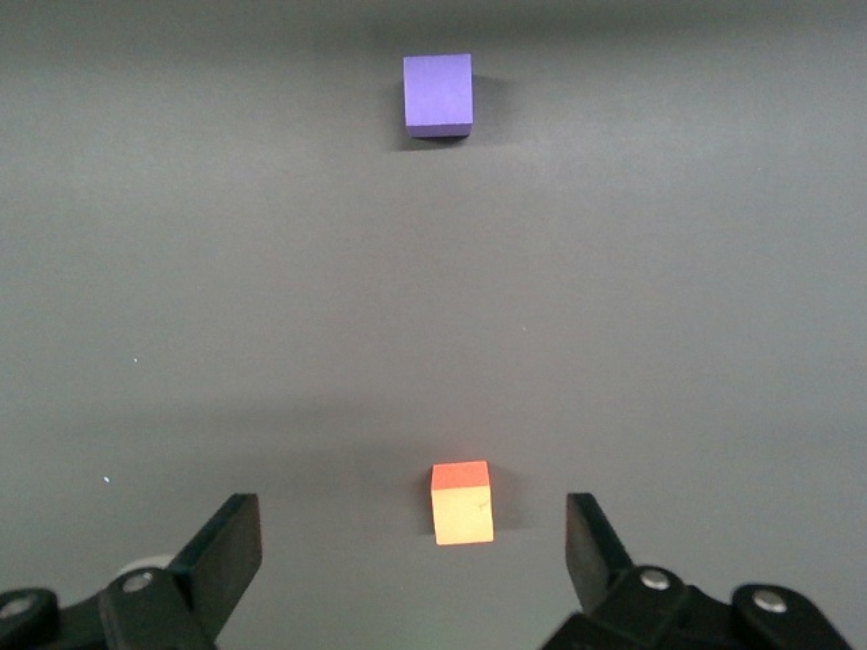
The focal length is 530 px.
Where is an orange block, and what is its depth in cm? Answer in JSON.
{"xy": [458, 484], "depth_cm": 55.5}
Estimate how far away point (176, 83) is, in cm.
53.0
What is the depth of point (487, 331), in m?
0.566
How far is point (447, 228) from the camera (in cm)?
54.9
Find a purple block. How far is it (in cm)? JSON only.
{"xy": [438, 81], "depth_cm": 47.2}
